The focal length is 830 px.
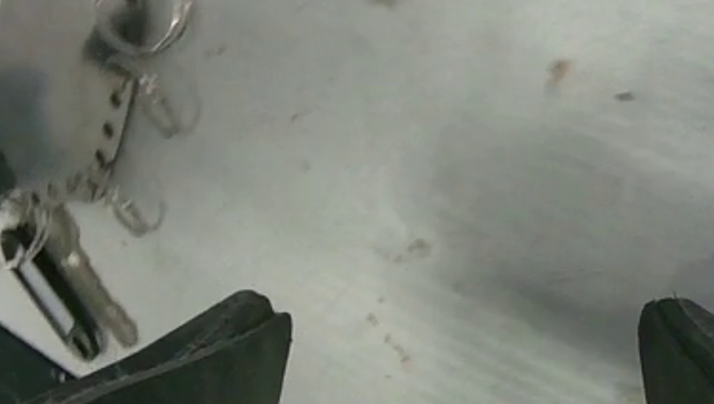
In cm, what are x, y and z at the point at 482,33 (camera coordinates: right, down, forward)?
(2.4, -3.2, 15.5)

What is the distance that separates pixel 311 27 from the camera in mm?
179

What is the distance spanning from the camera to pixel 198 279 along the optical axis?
9.04 inches

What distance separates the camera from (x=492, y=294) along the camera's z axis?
0.569 ft

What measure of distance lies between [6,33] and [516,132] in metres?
0.157

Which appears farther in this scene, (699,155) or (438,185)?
(438,185)

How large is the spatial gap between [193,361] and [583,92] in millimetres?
83

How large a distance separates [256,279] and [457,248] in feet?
0.205

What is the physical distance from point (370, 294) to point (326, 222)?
0.77 inches

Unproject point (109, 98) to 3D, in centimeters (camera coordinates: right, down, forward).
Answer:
(-6.3, -2.7, 22.7)

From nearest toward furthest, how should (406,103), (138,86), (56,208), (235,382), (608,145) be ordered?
1. (235,382)
2. (608,145)
3. (406,103)
4. (138,86)
5. (56,208)

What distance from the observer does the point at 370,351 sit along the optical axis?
20.0cm

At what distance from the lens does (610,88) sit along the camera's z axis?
5.65 inches

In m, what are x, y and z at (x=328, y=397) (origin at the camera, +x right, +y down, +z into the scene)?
(-0.006, 0.050, 0.215)

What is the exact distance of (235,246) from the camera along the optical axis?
216mm

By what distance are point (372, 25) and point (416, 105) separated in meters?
0.018

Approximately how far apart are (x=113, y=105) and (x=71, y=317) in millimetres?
80

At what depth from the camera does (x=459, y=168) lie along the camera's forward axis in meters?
0.168

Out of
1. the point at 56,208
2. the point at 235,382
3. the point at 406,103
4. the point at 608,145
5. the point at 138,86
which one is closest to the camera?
the point at 235,382

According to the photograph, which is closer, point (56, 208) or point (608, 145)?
point (608, 145)

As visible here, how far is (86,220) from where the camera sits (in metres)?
0.251

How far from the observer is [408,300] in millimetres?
188

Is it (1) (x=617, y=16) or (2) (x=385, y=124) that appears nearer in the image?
(1) (x=617, y=16)
